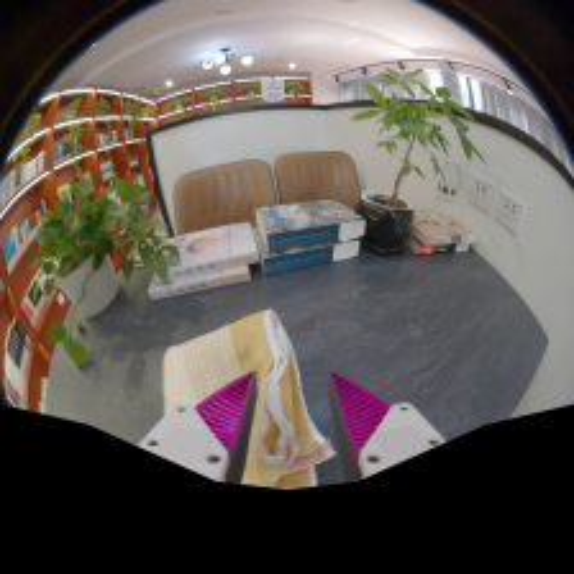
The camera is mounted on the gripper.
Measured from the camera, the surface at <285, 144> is 1215 mm away.
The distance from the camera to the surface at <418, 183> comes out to 685 mm.
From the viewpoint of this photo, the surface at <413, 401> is 227 mm away.
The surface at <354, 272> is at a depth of 433 mm.
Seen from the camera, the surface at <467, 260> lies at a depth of 454 mm.
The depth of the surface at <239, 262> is 422 mm.
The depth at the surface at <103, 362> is 281 mm.
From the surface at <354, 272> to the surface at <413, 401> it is 272 mm.
